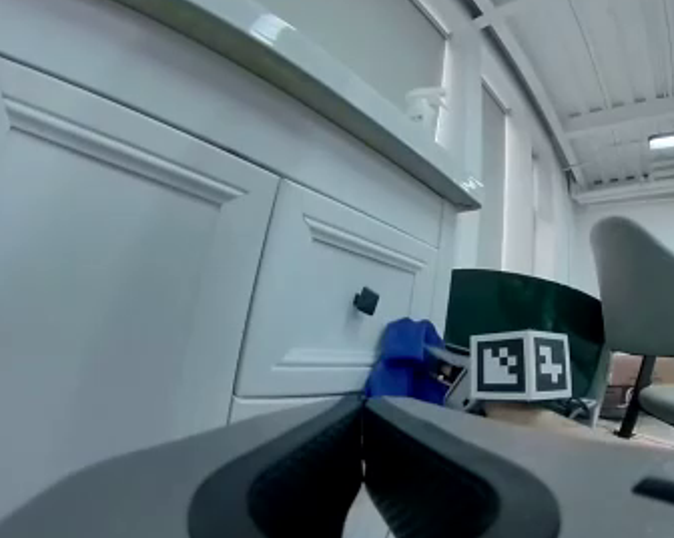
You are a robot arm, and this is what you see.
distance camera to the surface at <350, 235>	0.348 m
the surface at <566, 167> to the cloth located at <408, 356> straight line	3.831 m
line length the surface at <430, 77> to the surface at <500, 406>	1.864 m
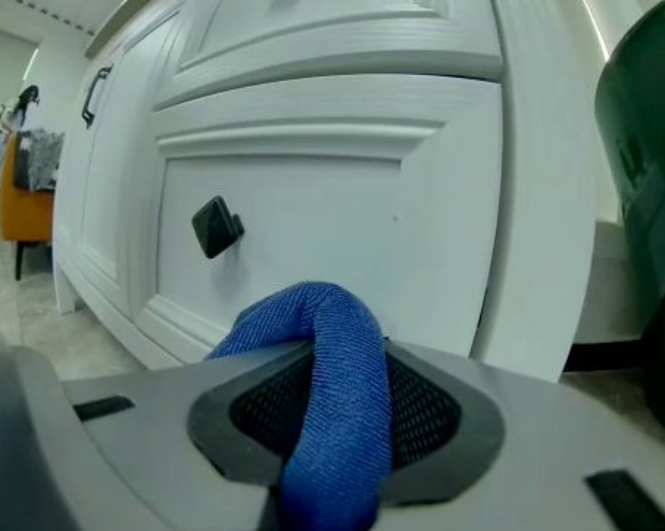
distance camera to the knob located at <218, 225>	0.116 m
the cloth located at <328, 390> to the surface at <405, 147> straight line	0.110 m
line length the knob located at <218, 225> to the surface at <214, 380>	0.080 m
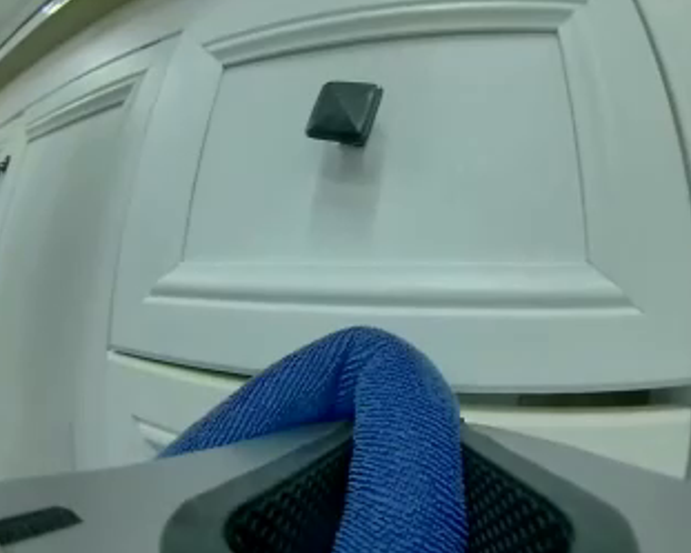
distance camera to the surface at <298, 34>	0.159 m
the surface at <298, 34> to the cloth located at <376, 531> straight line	0.216 m
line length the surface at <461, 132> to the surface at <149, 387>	0.188 m
